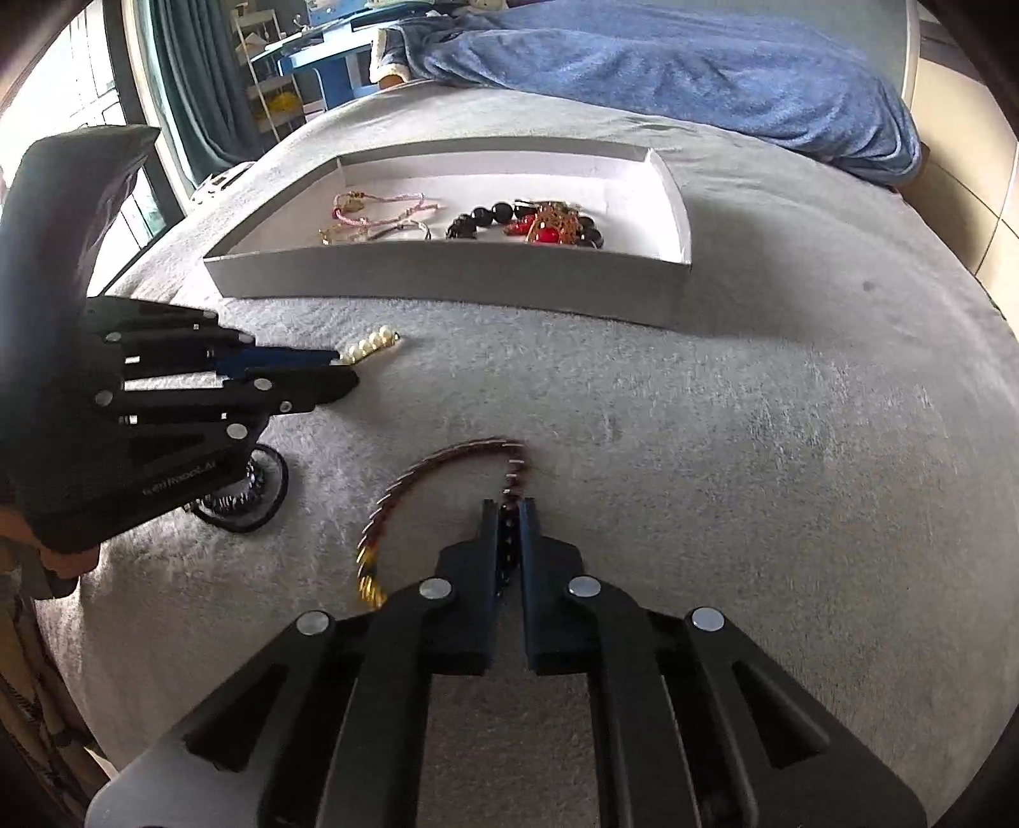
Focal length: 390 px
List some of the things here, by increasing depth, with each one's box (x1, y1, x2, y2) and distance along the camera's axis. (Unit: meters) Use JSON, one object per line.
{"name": "white cardboard box", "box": [205, 137, 691, 326], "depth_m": 0.148}
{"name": "black beaded bracelet", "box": [446, 200, 604, 249], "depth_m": 0.197}
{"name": "pink string bracelet", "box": [332, 191, 440, 228], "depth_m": 0.271}

